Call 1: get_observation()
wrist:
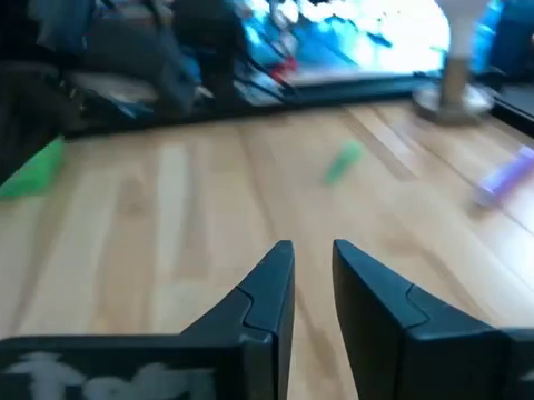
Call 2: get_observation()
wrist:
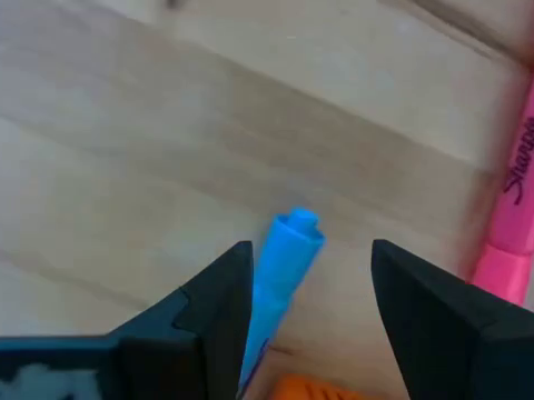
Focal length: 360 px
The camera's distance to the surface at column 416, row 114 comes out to 12.8 centimeters.
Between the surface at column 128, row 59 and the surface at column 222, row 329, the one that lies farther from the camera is the surface at column 128, row 59.
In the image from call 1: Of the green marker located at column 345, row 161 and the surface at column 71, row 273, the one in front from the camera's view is the surface at column 71, row 273.
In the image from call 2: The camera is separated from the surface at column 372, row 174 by 13.4 centimeters.
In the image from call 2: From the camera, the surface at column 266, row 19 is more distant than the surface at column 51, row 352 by 8.2 centimeters.
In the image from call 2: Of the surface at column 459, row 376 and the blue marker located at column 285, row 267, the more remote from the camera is the blue marker located at column 285, row 267.
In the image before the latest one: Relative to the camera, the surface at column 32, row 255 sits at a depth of 30.9 centimeters.
